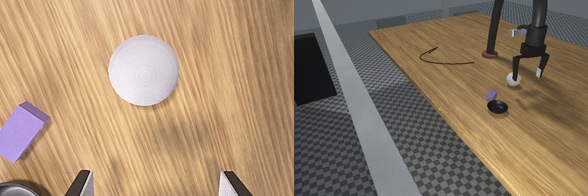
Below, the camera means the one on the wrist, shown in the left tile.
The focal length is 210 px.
EE vertical move in image to aim at the block located at (19, 131) ... up
hand move to the ball located at (143, 70) (mm) ... left by 9, up by 83, forward by 17
TCP to the block located at (19, 131) along tool axis (mm) ... 60
left or right from the jaws to the block located at (19, 131) ... left
